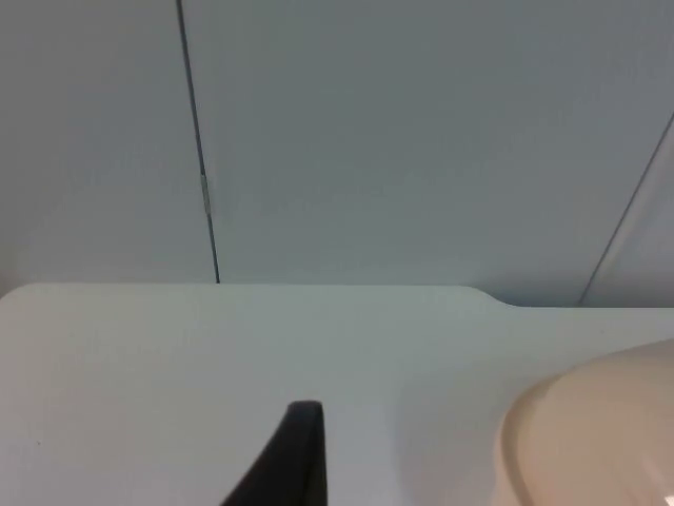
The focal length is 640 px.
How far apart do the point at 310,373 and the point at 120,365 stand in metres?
0.177

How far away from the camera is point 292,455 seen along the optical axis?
0.399 feet

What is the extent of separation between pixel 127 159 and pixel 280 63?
161 mm

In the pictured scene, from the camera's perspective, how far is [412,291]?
2.270 ft

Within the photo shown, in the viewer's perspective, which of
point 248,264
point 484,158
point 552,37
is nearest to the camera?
point 552,37

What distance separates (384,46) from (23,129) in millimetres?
294

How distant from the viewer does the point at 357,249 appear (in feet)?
2.123

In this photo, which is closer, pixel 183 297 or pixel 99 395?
pixel 99 395

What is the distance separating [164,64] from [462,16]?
0.222m

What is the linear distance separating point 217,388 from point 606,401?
35.3 centimetres

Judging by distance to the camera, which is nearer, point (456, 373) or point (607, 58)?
point (607, 58)

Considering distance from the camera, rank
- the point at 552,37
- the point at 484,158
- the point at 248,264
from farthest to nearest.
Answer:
1. the point at 248,264
2. the point at 484,158
3. the point at 552,37

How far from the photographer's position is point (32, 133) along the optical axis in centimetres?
52.6

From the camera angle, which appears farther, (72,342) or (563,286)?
(563,286)

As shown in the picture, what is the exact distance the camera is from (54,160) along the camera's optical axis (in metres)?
0.547

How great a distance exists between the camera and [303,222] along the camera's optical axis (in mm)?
616

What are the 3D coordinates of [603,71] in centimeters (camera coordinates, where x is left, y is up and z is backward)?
(-20.7, 15.2, -51.3)

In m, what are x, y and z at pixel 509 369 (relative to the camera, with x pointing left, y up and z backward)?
(-0.162, -0.101, -0.627)

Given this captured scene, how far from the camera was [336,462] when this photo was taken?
1.798ft

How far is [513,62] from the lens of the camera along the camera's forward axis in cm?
50.2

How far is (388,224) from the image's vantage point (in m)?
0.624

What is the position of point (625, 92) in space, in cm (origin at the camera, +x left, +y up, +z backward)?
(-23.0, 14.0, -52.9)

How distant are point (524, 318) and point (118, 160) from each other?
425mm
